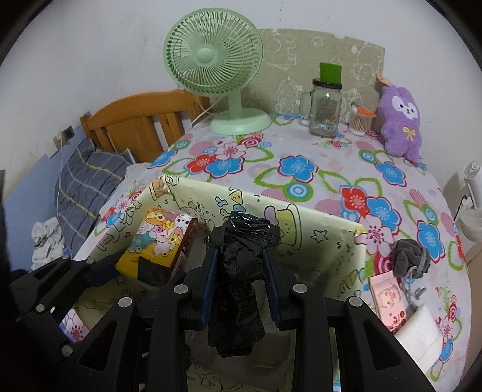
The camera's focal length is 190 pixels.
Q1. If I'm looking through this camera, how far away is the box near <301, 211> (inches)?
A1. about 5.2 inches

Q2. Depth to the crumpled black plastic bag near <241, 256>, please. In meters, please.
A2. about 0.105 meters

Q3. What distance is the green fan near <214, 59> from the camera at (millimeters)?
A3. about 273 millimeters

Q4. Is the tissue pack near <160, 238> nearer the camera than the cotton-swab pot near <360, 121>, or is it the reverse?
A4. the tissue pack

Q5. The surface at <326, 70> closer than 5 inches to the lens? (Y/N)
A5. N

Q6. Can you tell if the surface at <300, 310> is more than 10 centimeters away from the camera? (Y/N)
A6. N

